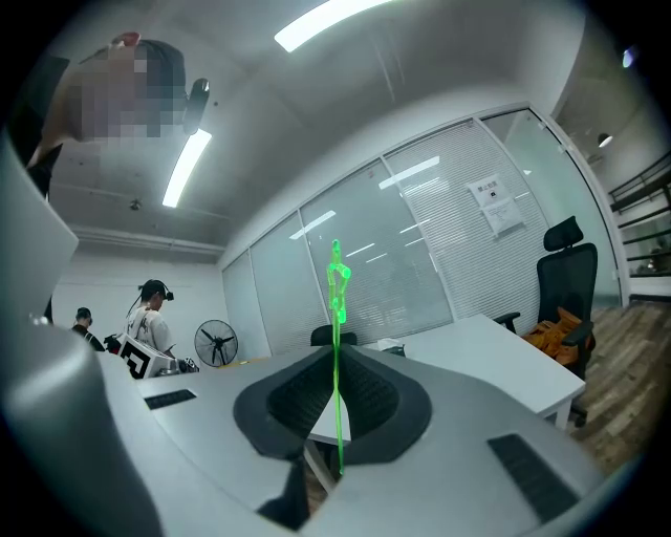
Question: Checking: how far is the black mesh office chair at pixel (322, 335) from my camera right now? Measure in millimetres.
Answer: 1312 millimeters

